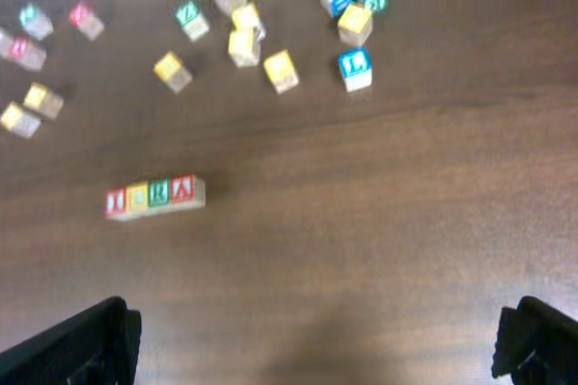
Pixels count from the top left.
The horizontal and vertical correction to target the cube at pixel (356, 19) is 7cm to the right and 9cm up.
